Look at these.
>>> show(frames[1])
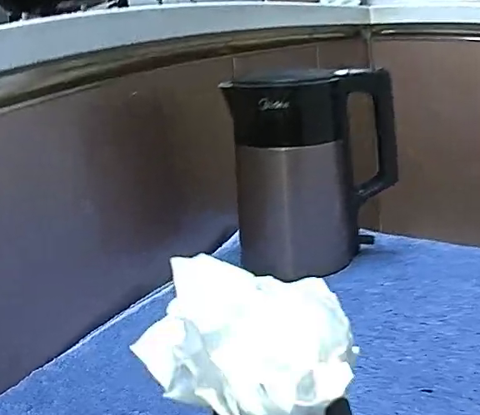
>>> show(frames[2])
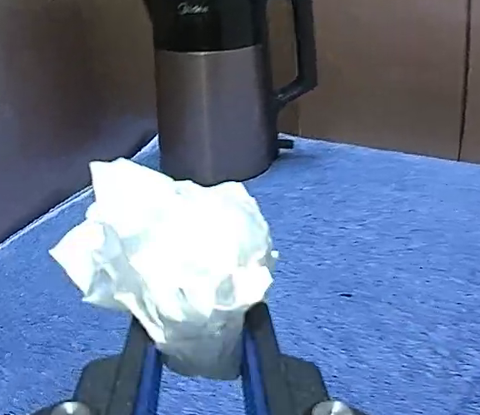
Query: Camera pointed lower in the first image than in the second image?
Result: no
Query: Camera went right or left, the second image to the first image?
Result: left
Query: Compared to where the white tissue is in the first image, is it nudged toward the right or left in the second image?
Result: left
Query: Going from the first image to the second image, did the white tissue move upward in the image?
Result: yes
